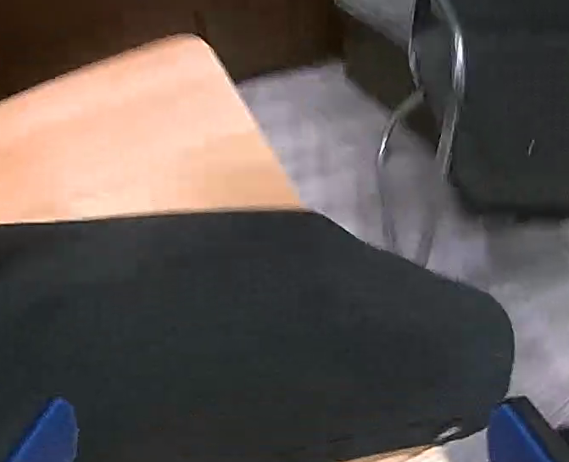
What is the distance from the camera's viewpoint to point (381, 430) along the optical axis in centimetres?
21.6

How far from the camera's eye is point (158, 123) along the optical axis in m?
0.35

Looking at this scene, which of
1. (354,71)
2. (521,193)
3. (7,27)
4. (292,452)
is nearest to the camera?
(292,452)

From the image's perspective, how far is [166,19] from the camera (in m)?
1.29

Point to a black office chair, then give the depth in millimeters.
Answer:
(537, 79), 885 millimeters

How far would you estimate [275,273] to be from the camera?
263 millimetres

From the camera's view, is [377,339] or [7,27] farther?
[7,27]

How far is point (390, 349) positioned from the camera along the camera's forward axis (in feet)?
0.77

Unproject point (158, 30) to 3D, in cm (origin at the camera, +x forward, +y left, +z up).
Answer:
(130.6, 32.9, 53.2)

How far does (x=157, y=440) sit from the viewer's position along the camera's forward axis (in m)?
0.21

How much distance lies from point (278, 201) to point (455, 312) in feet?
0.38

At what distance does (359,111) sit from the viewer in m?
1.49

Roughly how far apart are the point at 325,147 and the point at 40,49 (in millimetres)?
792

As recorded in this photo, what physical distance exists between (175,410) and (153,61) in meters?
0.28

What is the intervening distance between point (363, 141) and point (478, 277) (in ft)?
1.64

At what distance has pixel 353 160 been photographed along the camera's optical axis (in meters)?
1.36

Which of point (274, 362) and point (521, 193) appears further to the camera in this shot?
point (521, 193)

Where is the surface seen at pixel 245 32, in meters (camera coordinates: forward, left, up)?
(1.491, 0.114, 0.588)
